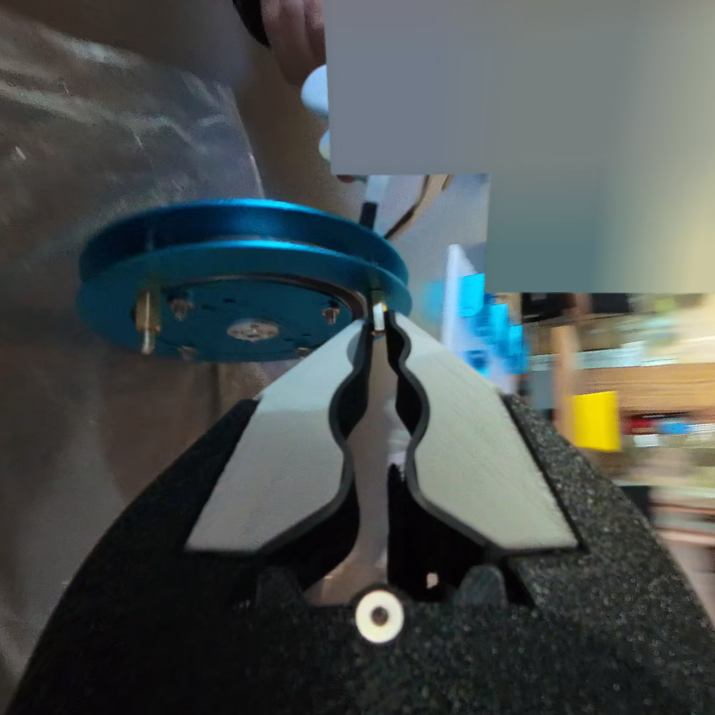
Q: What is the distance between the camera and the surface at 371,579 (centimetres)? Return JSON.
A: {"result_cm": 31}
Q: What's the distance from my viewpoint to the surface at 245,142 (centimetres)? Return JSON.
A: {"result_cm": 25}
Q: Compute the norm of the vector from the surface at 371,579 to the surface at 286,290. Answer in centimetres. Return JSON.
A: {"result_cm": 26}
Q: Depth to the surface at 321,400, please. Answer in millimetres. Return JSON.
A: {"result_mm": 95}
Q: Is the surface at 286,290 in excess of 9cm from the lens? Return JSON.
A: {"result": true}
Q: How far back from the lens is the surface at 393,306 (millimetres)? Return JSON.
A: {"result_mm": 153}
